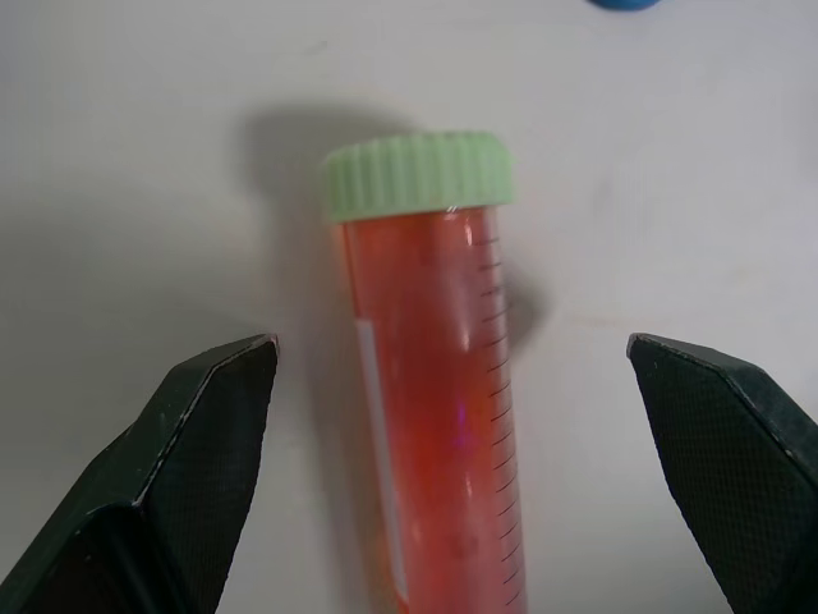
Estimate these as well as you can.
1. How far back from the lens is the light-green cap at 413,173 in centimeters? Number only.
8.9
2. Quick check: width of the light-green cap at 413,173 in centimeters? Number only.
1.4
